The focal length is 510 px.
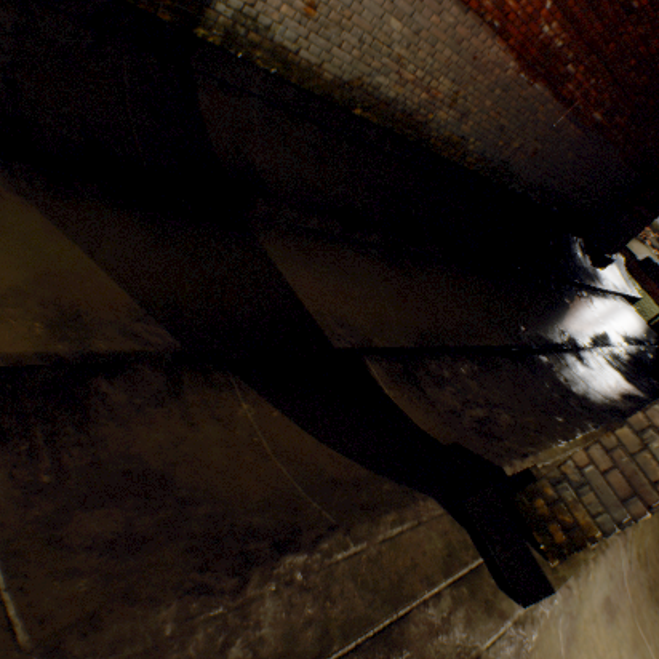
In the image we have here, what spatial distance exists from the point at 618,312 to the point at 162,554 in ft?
38.1

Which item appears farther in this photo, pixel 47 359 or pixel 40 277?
pixel 40 277

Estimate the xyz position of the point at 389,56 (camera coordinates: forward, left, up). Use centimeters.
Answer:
(563, -70, 308)

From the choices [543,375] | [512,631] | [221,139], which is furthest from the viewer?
[543,375]

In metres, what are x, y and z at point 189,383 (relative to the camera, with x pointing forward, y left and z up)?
(2.95, 0.75, -0.29)

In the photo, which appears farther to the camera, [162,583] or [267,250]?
[267,250]

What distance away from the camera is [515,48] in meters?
6.21

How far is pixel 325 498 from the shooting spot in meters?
2.65

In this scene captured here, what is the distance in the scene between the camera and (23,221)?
3227 millimetres

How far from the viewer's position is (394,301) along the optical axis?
5.19 m

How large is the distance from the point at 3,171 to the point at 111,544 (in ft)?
8.26

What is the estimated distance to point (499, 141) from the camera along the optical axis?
764 centimetres

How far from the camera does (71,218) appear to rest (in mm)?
3455

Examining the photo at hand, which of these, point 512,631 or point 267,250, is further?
point 267,250

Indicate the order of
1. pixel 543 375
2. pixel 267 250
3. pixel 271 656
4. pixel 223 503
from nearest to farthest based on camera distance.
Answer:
pixel 271 656 → pixel 223 503 → pixel 267 250 → pixel 543 375

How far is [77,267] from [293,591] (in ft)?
7.34

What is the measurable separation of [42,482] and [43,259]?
1457 millimetres

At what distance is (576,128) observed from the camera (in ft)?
26.7

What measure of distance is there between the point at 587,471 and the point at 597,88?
7225 mm

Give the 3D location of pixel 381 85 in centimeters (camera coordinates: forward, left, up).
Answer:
(592, -64, 288)

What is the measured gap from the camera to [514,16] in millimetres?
5780

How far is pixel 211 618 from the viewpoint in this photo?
1.89 m

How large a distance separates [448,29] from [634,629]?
6067 mm
